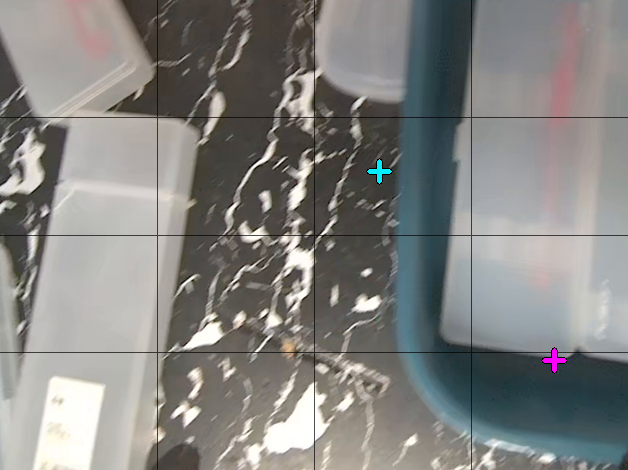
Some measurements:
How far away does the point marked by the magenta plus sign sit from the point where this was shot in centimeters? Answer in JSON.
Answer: {"result_cm": 23.3}
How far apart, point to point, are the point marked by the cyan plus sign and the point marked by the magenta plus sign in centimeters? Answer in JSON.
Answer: {"result_cm": 13.7}
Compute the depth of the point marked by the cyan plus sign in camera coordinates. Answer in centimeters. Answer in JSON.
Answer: {"result_cm": 29.1}
